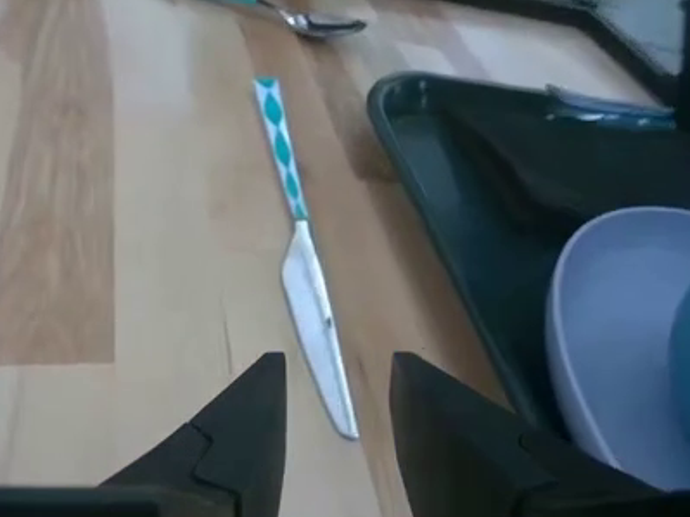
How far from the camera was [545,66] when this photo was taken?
0.537m

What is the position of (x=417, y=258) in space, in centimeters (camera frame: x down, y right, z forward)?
(0.0, 3.6, 28.9)

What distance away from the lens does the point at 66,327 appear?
195 millimetres

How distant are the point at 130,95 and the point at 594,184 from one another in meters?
0.292

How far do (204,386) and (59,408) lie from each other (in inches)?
1.95

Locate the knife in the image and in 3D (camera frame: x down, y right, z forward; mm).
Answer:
[312, 299], at (18, -15, 244)

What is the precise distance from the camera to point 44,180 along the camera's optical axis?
9.45 inches

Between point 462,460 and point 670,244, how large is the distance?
0.293 metres

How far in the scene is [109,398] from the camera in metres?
0.183

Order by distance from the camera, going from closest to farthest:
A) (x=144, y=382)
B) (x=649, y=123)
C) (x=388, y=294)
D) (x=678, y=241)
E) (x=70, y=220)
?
(x=144, y=382)
(x=70, y=220)
(x=388, y=294)
(x=678, y=241)
(x=649, y=123)

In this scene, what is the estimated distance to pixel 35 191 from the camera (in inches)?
9.22

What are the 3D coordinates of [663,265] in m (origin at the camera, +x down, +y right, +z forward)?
(0.004, 0.168, 0.316)

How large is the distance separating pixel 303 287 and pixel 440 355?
6.6 cm

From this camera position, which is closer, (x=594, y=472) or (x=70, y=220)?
(x=594, y=472)

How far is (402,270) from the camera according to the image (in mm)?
279

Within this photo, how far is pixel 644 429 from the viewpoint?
24.5 centimetres

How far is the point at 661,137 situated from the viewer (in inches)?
18.72

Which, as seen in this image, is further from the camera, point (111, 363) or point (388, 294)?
point (388, 294)
